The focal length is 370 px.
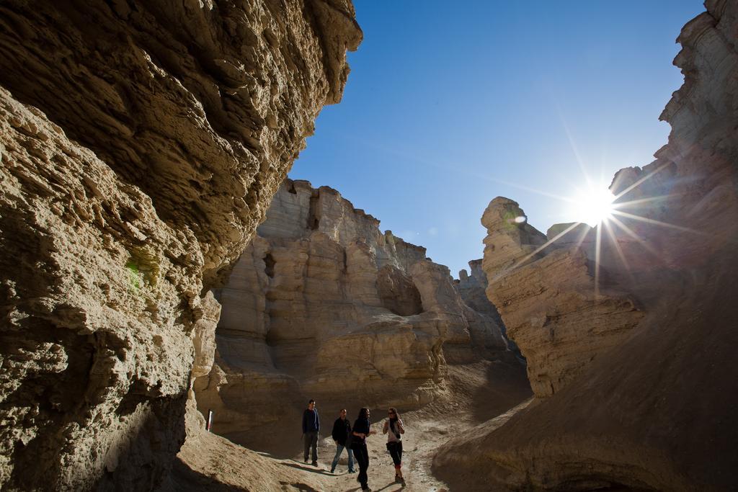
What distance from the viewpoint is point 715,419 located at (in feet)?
14.7

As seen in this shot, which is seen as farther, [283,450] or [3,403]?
[283,450]

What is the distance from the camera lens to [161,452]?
4281mm

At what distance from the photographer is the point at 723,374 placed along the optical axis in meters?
4.98

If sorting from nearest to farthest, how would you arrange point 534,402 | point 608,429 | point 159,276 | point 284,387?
point 159,276
point 608,429
point 534,402
point 284,387

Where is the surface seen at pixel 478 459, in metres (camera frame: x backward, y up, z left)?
(-8.81, -5.10, -2.62)

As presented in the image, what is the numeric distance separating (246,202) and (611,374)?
7.60 m

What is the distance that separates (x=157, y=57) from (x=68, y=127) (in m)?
1.36

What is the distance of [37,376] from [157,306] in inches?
65.2

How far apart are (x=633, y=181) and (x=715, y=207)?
969cm

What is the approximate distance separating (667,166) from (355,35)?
2225 cm

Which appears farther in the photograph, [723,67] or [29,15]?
[723,67]

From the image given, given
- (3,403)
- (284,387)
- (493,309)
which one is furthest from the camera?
(493,309)

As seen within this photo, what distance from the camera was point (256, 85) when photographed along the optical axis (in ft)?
18.5

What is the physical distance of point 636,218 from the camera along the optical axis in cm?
1483

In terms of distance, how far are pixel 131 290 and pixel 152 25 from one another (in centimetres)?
320

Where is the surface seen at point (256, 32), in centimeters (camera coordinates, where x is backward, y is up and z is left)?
(-553, 319, 167)

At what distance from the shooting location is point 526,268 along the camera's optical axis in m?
12.6

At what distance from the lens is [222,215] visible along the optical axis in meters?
5.94

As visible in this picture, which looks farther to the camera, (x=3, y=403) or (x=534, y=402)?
(x=534, y=402)

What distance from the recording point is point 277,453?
41.2 feet

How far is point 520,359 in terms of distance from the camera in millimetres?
29594

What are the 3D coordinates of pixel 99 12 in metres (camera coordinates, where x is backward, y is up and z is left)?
(-4.04, 2.55, 2.94)
